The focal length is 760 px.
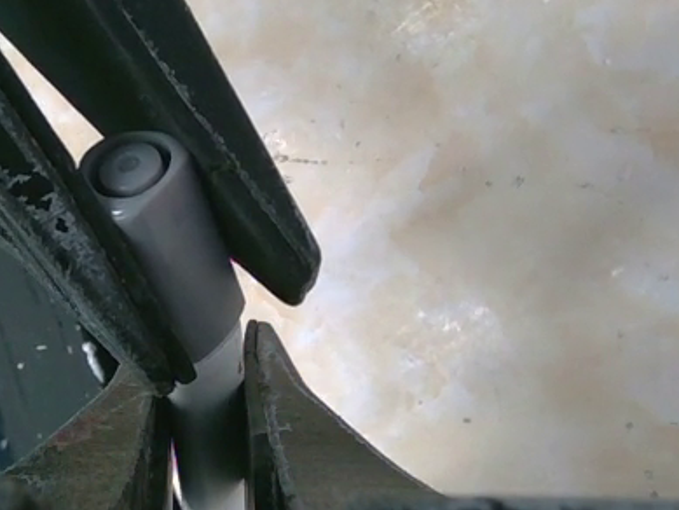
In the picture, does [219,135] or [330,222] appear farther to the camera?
[330,222]

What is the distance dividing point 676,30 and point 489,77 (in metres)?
0.051

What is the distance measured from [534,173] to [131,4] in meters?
0.169

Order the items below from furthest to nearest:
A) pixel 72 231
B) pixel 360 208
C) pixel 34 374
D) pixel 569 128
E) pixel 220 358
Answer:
1. pixel 34 374
2. pixel 360 208
3. pixel 569 128
4. pixel 220 358
5. pixel 72 231

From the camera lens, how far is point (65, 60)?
9.3 cm

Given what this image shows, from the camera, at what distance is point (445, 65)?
0.243 meters

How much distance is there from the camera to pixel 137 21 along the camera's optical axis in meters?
0.080

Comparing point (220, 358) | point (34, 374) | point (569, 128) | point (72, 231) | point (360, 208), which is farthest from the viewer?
point (34, 374)

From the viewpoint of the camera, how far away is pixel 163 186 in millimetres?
85

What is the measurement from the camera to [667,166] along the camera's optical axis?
21.5cm

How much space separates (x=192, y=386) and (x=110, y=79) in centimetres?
4.4

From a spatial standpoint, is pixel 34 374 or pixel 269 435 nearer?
pixel 269 435

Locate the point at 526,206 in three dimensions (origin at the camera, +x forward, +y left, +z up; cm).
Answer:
(22.9, -5.3, 1.4)

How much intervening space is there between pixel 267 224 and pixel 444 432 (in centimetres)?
15.4

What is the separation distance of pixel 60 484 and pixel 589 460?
17.4cm

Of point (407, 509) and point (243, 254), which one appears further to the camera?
point (243, 254)

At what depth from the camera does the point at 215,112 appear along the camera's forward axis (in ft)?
0.279

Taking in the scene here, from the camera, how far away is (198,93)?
0.084 meters

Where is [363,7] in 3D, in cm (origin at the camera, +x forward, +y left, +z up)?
(25.7, -0.8, 8.4)

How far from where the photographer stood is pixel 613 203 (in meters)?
0.219

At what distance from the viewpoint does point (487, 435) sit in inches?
8.89

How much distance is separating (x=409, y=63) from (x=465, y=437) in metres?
0.118

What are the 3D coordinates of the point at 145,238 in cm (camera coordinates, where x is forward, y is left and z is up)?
(8.6, 2.3, 0.2)
